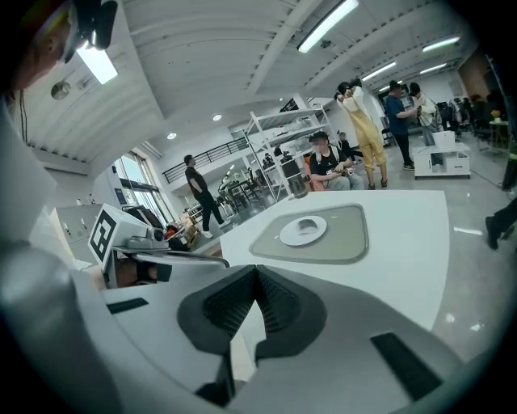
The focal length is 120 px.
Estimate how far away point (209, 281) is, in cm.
7.2
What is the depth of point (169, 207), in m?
5.67
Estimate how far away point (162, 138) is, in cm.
523.2
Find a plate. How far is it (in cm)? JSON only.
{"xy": [292, 234], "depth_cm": 38.5}
